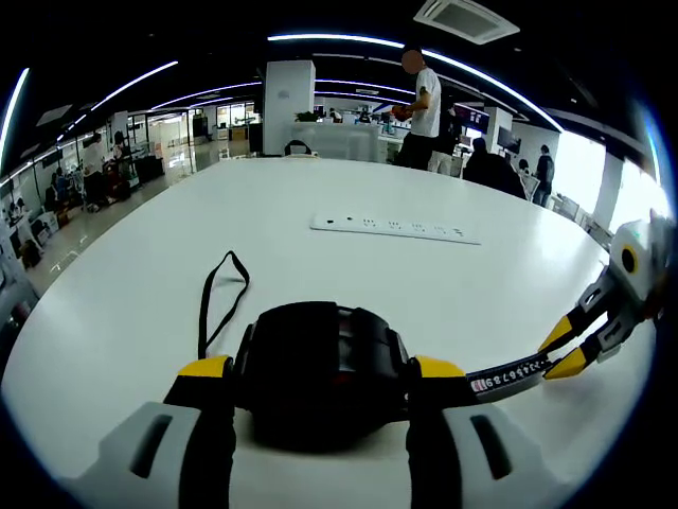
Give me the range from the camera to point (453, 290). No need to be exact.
About 0.2 m.

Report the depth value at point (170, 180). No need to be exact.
About 3.0 m from the camera.

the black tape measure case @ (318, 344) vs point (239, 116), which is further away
Point (239, 116).

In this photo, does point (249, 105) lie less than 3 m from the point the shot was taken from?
No

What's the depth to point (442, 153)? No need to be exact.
Somewhere near 2.3 m.

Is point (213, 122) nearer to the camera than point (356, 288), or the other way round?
That would be point (356, 288).

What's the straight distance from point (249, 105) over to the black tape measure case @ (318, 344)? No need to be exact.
About 6.3 m apart.

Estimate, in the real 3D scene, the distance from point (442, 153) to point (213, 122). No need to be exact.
About 5.6 m apart.

